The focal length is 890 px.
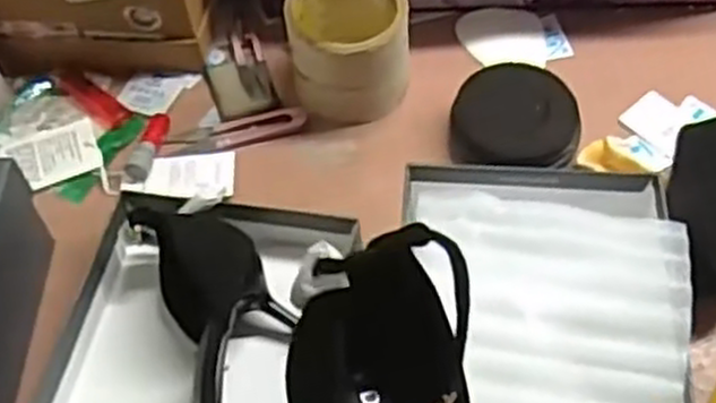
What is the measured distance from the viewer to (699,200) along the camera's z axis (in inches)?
22.69

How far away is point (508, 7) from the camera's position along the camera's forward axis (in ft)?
2.335

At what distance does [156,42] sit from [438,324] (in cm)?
43.0

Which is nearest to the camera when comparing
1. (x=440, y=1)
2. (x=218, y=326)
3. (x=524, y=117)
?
(x=218, y=326)

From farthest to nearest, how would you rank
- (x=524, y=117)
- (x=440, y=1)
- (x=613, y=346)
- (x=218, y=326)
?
1. (x=440, y=1)
2. (x=524, y=117)
3. (x=218, y=326)
4. (x=613, y=346)

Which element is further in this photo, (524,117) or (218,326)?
(524,117)

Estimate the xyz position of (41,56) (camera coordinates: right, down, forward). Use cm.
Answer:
(-24.2, -11.2, 69.6)

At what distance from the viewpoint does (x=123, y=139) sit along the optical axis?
66.3 cm

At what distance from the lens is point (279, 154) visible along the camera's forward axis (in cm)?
66.1

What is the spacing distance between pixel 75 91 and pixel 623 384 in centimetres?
45.5

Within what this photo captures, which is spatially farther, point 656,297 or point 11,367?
point 11,367

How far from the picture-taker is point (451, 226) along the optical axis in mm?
506

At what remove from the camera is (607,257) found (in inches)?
19.58

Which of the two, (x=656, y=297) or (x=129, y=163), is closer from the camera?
(x=656, y=297)

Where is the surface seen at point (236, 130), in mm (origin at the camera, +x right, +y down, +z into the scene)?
(-89, -53, 666)

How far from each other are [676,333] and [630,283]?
36mm

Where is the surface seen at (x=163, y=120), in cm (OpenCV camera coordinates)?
(-14.4, -6.0, 67.1)

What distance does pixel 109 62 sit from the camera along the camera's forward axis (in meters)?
0.706

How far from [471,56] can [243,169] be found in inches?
7.96

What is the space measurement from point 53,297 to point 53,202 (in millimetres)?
72

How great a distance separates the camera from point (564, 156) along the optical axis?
0.620 m

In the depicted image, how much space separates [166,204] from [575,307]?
0.272 metres

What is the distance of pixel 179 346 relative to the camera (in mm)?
590
